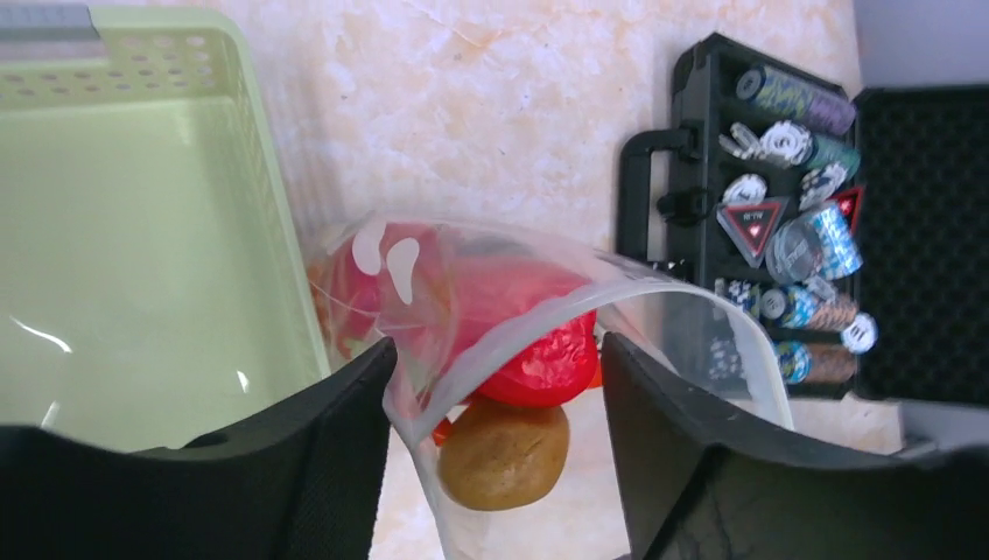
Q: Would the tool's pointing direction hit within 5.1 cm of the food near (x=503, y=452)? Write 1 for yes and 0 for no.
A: 0
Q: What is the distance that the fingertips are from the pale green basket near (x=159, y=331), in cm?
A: 26.8
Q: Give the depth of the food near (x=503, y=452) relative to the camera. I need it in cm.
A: 22.5
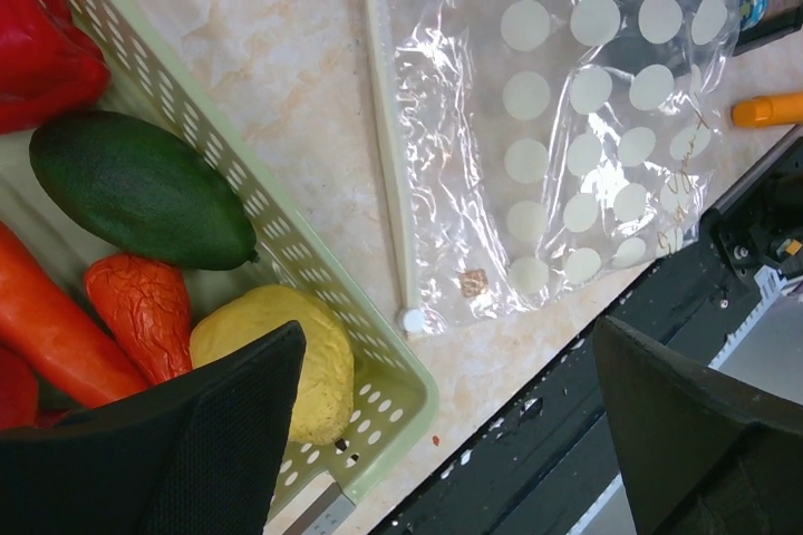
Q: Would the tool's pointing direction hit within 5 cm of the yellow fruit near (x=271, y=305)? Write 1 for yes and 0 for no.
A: 0
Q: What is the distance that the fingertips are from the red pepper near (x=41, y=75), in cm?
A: 19.0
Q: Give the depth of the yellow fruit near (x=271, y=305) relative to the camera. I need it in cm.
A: 22.4
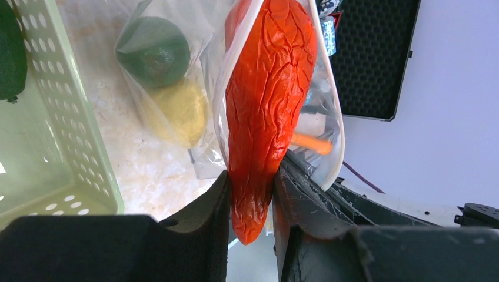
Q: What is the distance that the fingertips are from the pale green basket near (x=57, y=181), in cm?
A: 21.4
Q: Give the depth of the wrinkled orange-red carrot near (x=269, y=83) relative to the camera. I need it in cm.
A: 9.9
